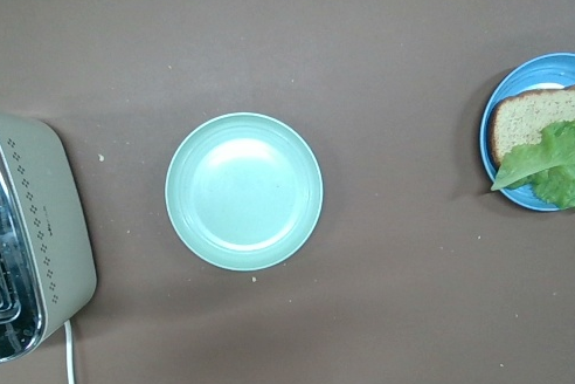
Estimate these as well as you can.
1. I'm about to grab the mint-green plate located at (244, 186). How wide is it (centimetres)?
Close to 20 centimetres.
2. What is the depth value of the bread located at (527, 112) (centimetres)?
It's roughly 58 centimetres from the lens.
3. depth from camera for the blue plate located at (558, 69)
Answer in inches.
23 inches or so.
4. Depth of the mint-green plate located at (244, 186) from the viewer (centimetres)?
Roughly 59 centimetres from the viewpoint.
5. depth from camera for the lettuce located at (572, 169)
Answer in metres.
About 0.57 metres.
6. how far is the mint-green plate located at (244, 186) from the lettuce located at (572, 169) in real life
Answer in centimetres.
Roughly 42 centimetres in a straight line.
